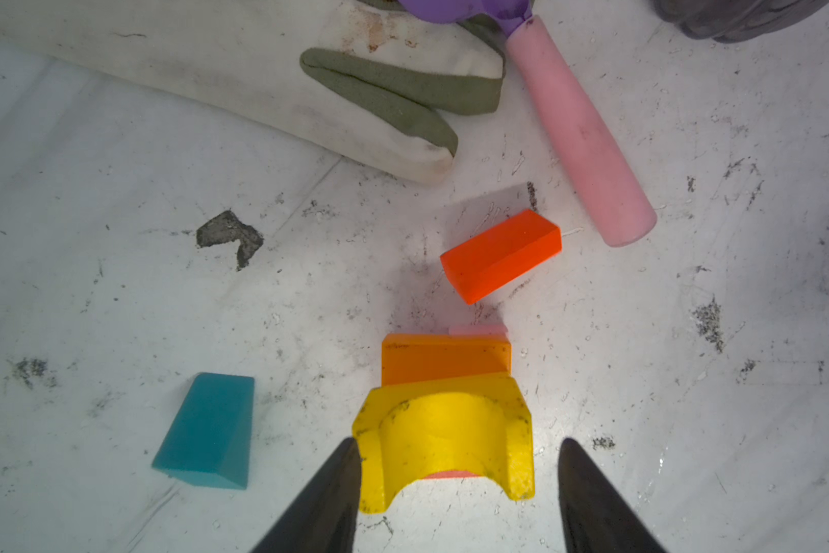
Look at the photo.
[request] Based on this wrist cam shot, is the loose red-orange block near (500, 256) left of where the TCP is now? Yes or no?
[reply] No.
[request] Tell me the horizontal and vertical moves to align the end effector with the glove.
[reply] Approximately 0.121 m to the left and 0.102 m up.
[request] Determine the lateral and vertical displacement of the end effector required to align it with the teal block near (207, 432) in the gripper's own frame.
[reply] To center the teal block near (207, 432) on the tool axis, the gripper moves 0.119 m to the left and 0.052 m down.
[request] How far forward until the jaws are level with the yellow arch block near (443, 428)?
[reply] Approx. 0.025 m.
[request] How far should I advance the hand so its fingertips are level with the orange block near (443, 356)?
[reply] 0.058 m along the approach axis.
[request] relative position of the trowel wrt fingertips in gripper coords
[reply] Roughly 0.053 m to the right, 0.066 m up and 0.094 m forward.
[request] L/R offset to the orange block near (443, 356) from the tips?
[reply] Approximately 0.007 m to the left.
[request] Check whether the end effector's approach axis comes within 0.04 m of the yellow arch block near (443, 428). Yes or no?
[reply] Yes.
